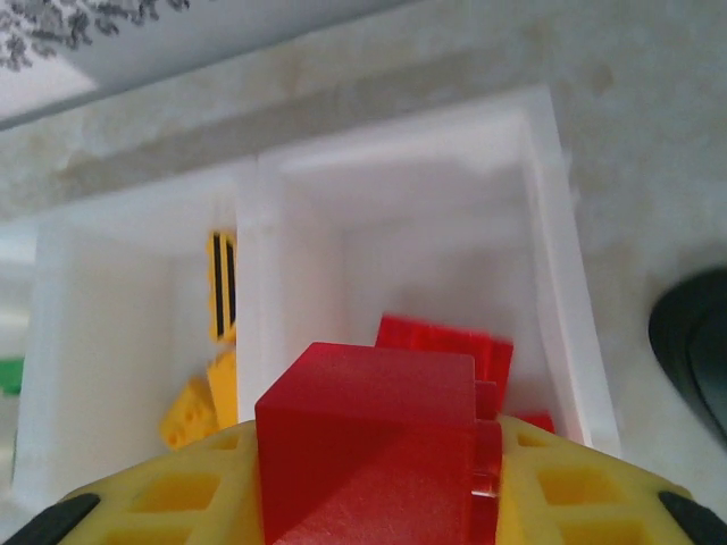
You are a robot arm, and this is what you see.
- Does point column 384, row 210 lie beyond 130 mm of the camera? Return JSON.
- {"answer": true}
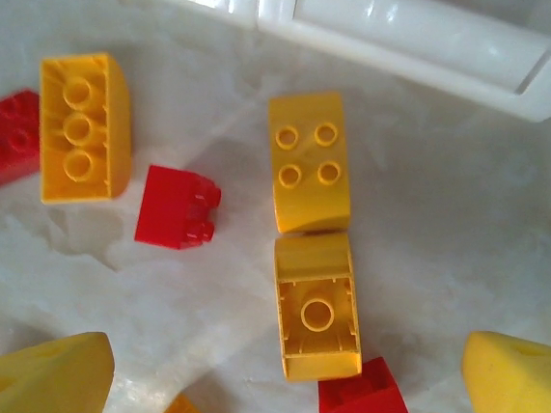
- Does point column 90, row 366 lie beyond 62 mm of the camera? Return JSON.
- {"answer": true}
